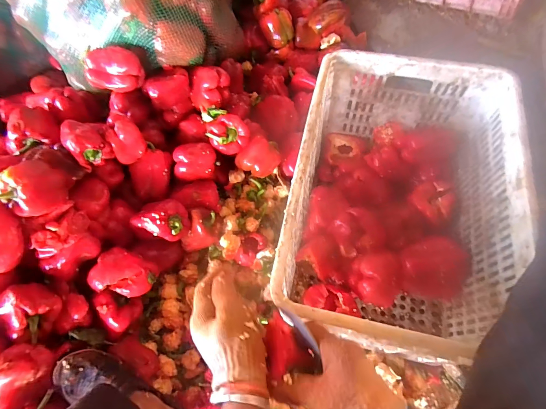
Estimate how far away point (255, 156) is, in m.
0.722
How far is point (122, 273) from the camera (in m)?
0.577
